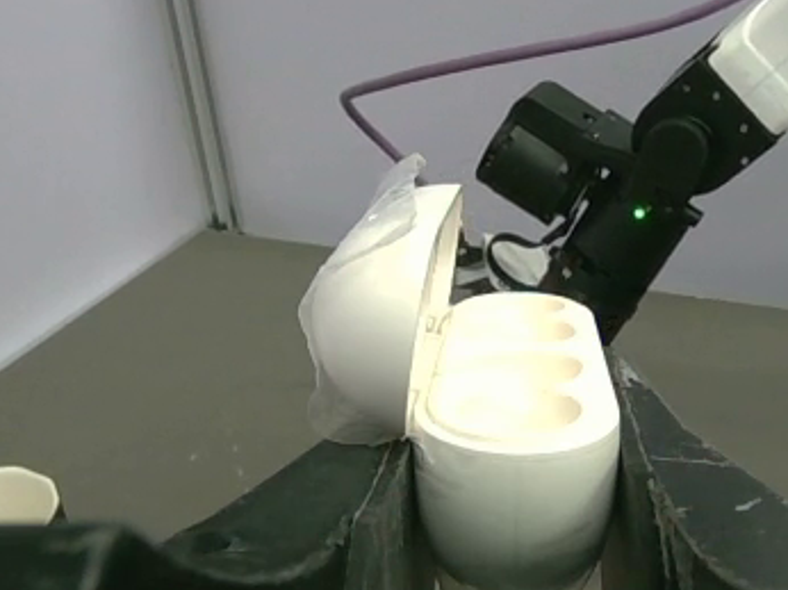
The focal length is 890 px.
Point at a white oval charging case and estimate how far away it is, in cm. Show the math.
Position in the image: (493, 379)
Edges: (394, 240), (591, 563)
Apparent span = √((591 - 394)² + (563 - 240)²) = 378 px
Actual span ≈ 4.5 cm
Depth = focal length × actual span / apparent span = 890 × 4.5 / 378 = 10.6 cm
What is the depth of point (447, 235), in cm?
13.1
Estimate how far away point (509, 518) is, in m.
0.10
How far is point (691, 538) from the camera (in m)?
0.07
